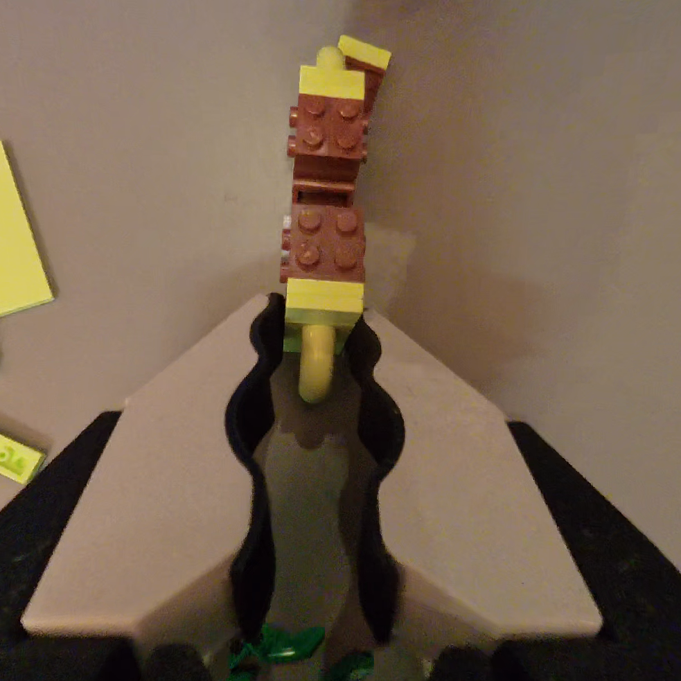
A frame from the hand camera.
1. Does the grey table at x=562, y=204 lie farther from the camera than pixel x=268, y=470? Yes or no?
yes
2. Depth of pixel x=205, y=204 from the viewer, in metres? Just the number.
0.161
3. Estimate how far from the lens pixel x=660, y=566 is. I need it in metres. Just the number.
0.071
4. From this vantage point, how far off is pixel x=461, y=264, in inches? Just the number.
6.6
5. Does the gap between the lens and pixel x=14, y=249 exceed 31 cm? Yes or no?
no
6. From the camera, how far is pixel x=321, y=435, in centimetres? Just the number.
14.8
